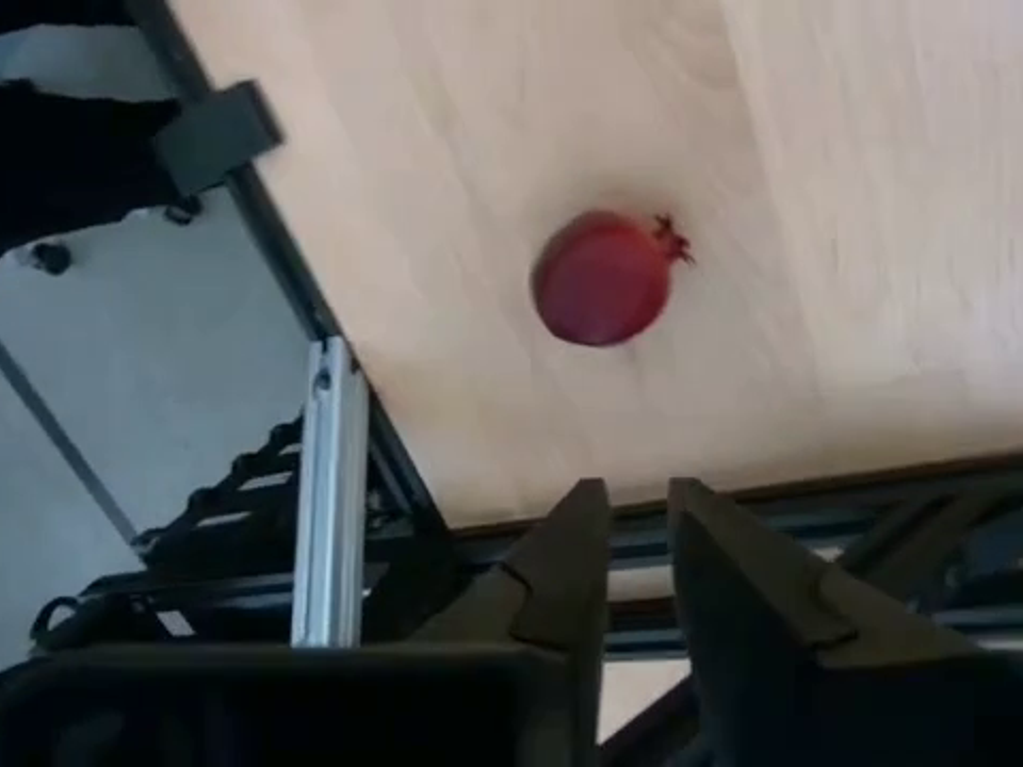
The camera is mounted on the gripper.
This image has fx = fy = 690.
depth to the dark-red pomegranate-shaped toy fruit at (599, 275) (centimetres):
21.4
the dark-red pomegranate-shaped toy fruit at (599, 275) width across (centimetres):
4.3
